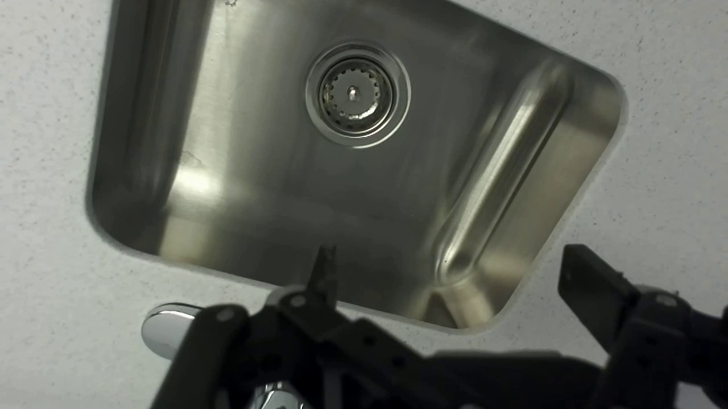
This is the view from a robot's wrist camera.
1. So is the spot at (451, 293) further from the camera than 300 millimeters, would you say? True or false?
True.
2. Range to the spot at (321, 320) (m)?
Somewhere near 0.106 meters.
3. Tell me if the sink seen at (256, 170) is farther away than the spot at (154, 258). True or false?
True.
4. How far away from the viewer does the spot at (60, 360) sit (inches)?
I'd estimate 15.0 inches.
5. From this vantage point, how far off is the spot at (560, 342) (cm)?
It's 42.9 centimeters away.
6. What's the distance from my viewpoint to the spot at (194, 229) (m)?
I'd estimate 0.454 meters.
